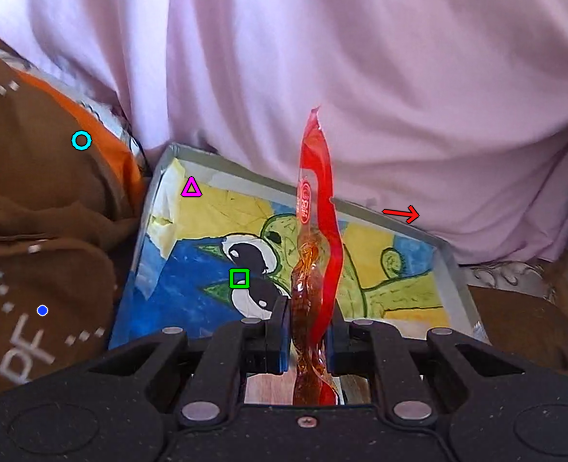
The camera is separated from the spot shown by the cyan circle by 8 inches.
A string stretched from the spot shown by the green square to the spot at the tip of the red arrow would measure 9 inches.
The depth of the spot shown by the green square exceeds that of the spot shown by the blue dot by 6 inches.
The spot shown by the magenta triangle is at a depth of 13 inches.
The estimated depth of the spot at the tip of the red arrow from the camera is 16 inches.
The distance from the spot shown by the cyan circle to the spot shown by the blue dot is 4 inches.
